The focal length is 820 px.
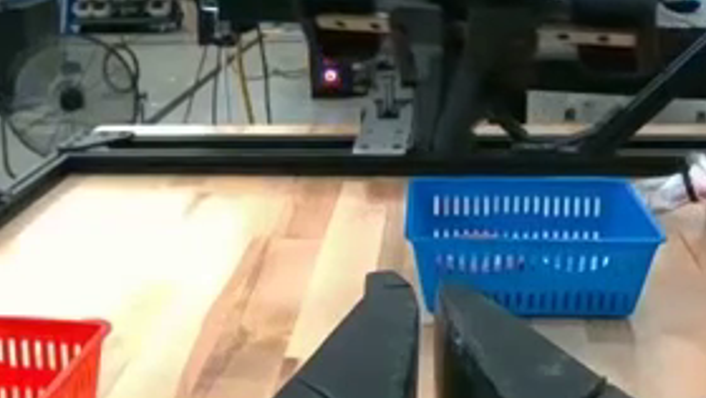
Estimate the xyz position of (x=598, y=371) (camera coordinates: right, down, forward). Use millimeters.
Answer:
(131, 92, 438)

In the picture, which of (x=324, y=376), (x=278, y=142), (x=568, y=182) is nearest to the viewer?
(x=324, y=376)

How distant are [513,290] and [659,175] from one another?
0.341 m

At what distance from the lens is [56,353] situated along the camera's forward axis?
40.6 centimetres

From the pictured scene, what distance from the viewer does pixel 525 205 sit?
2.010ft

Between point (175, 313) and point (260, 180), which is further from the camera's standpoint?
point (260, 180)

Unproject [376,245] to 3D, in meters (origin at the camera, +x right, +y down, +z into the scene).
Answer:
(0.017, 0.033, 0.595)

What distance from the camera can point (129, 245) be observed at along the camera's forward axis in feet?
2.010

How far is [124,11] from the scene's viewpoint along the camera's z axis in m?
4.082

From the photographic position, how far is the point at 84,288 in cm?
54.8

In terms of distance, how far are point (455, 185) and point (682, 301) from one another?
179 millimetres

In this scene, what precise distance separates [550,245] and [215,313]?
0.210 meters

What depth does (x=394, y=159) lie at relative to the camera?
2.457 ft

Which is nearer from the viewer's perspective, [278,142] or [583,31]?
[583,31]

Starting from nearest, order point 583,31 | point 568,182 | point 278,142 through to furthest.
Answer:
point 583,31, point 568,182, point 278,142

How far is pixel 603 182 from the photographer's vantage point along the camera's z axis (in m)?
0.599

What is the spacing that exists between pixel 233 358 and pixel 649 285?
0.277m

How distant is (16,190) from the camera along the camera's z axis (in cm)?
71.7

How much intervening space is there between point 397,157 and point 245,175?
0.475ft

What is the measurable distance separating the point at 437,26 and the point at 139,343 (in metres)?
0.249

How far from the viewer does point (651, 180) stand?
2.361 feet

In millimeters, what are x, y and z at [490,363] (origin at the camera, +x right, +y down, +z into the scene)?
(13, 16, 80)

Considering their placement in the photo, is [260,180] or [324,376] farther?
[260,180]
